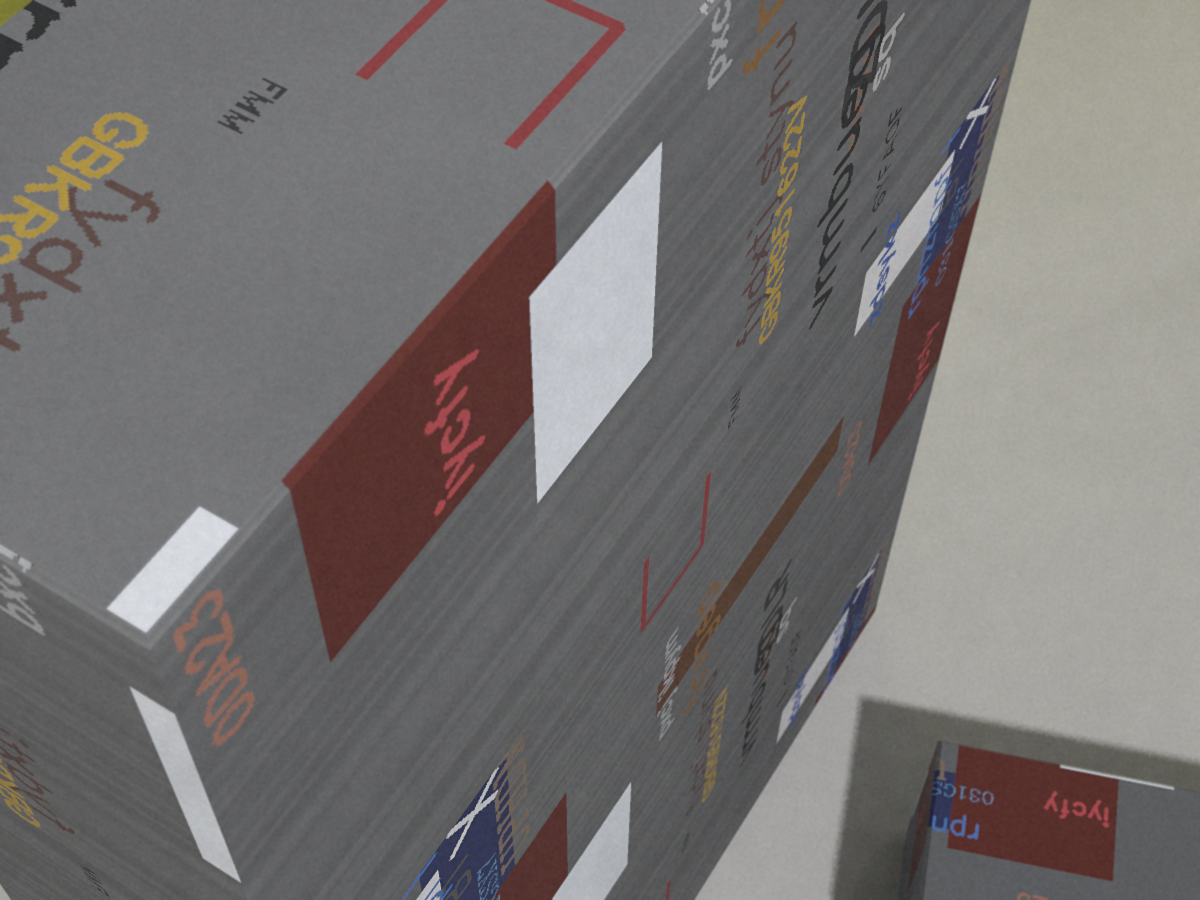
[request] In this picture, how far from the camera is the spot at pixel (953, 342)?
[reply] 517 millimetres.
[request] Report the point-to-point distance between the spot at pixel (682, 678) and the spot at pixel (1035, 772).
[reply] 118 millimetres.
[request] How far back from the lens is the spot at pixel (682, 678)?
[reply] 304 millimetres.
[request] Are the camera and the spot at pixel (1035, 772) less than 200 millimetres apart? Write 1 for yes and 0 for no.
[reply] 0
